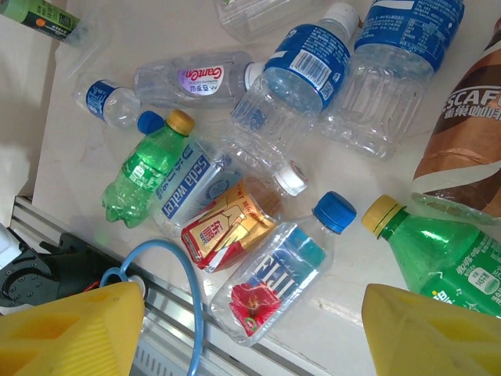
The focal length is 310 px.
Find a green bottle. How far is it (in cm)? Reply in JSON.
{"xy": [145, 170], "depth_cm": 34.6}
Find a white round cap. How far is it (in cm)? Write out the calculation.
Position in the image: (291, 178)
Edge pixels: (283, 188), (301, 170)
Apparent size = √((301 - 283)² + (188 - 170)²) = 25 px
Actual size ≈ 2.3 cm
Distance from the camera = focal length × actual size / apparent size = 310 × 2.3 / 25 = 28.5 cm
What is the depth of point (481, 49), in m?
0.232
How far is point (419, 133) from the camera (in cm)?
25.0
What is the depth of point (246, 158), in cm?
26.5
